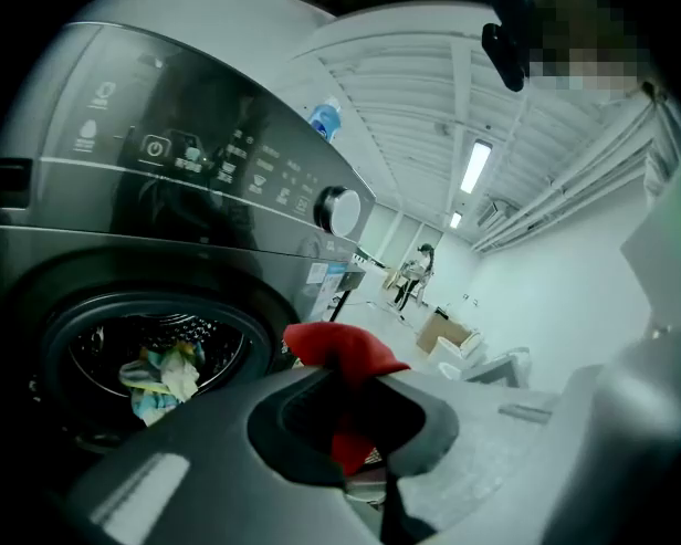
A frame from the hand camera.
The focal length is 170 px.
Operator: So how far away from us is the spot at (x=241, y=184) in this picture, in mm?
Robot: Approx. 107 millimeters.
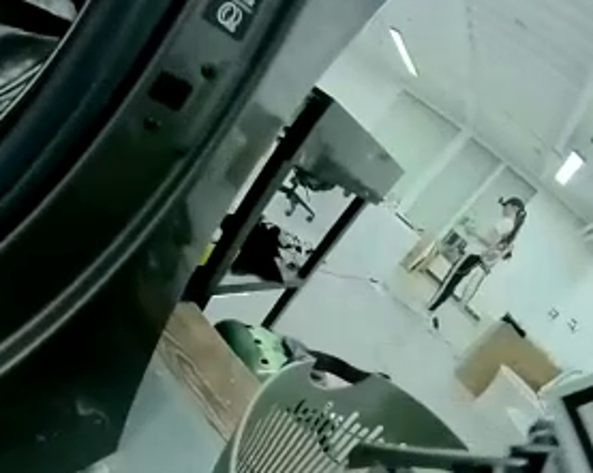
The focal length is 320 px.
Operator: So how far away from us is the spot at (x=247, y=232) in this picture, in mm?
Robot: Approx. 739 millimeters.
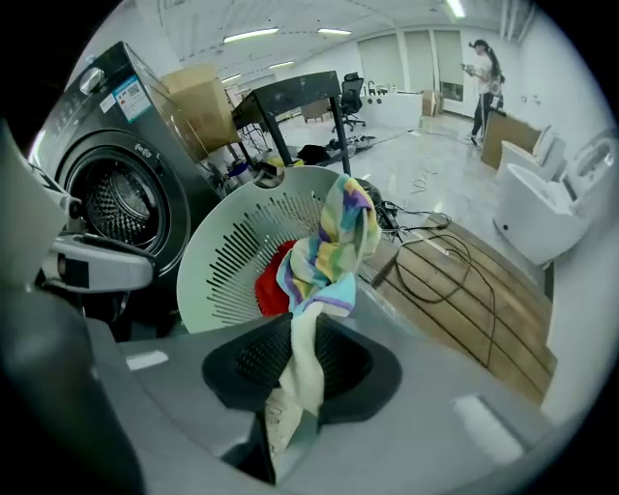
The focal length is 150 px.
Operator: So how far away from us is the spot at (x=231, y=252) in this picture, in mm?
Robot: Approx. 329 millimeters.
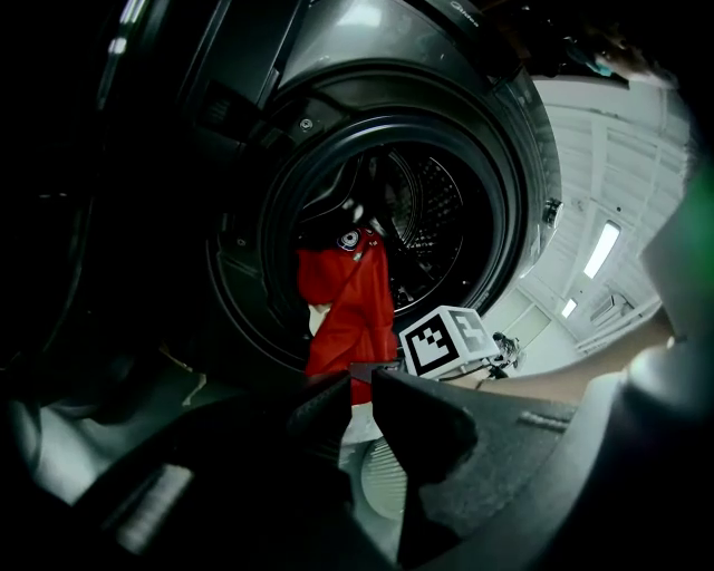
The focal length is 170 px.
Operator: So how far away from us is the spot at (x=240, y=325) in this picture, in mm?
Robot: Approx. 213 millimeters.
